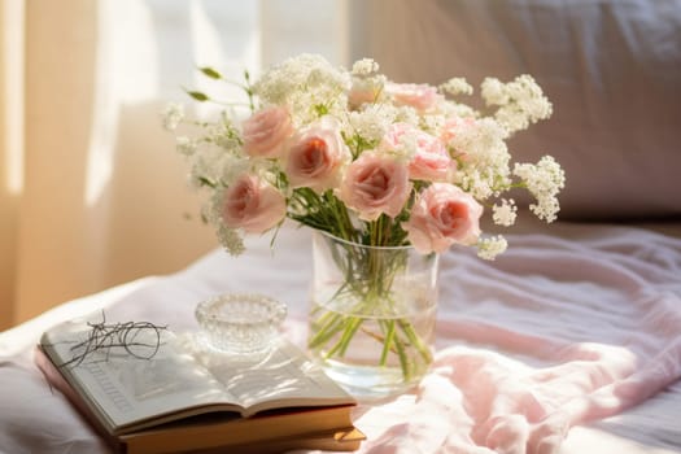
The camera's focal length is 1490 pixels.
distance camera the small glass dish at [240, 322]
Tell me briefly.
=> Looks like 1.51 metres.
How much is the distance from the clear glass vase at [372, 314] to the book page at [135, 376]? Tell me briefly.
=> Around 0.26 metres.
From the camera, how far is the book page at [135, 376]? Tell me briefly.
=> About 1.42 metres.
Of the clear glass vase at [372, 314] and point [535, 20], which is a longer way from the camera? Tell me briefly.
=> Point [535, 20], by depth.
